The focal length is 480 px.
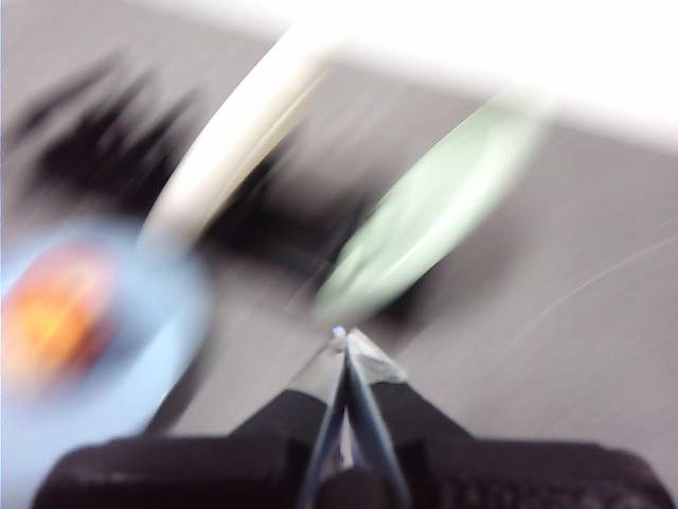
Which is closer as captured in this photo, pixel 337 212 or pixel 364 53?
pixel 337 212

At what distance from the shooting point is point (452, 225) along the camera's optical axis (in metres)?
0.29

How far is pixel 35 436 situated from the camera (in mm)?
310

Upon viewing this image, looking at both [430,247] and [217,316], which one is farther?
[217,316]

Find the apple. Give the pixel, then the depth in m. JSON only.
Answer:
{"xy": [53, 308], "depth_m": 0.307}

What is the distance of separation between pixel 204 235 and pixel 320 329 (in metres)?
0.13

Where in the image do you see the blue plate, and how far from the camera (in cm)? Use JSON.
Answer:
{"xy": [160, 308], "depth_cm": 38.5}

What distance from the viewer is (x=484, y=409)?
367 mm

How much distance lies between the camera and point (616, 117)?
70.7 cm

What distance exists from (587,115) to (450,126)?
0.723ft

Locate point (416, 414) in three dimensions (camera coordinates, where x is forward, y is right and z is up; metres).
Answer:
(0.087, 0.013, -0.029)

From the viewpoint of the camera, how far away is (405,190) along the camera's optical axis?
462 mm

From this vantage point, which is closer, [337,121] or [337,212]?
[337,212]

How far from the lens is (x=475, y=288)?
45.4 cm

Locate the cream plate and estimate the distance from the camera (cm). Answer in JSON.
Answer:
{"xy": [228, 139], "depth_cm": 31.5}

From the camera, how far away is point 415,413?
8.8cm

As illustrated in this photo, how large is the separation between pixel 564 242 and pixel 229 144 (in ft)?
1.23

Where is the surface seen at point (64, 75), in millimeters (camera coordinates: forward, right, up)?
(649, -384, 240)

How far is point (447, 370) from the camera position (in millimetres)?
388

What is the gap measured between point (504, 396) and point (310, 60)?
0.972 ft
